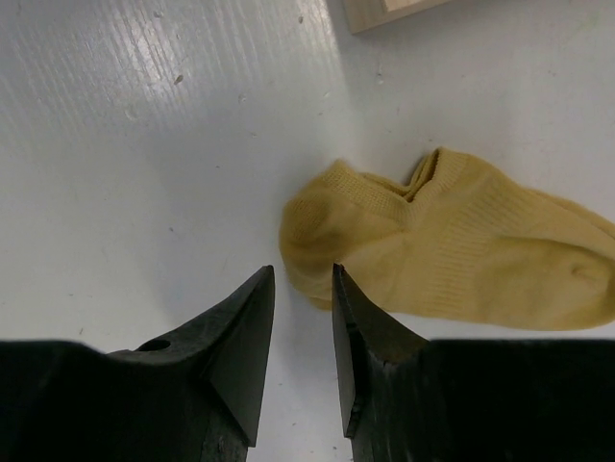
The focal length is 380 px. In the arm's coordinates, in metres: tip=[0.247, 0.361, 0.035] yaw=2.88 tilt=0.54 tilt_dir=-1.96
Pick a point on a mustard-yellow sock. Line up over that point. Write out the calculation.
Mustard-yellow sock: pixel (462, 244)
Spot straight below the gripper: (301, 264)
Gap right in the picture ~ 0.071 m
Gap up in the picture ~ 0.006 m
Picture right, in the arm's axes = (cos(yaw), sin(yaw)) = (cos(2.88), sin(2.88)) = (-0.966, 0.259)
Picture up, in the arm's axes = (-sin(yaw), cos(yaw)) = (-0.259, -0.966)
Move = gap right * picture right + gap up * picture up = 0.071 * (-0.966, 0.259) + 0.006 * (-0.259, -0.966) = (-0.070, 0.013) m
Target = tip + move = (0.247, 0.361) + (-0.070, 0.013) = (0.177, 0.374) m
Distance to move = sqrt((-0.070)**2 + 0.013**2) = 0.071 m
Lined up to begin with (within 0.02 m)? 0.071 >= 0.02, so no
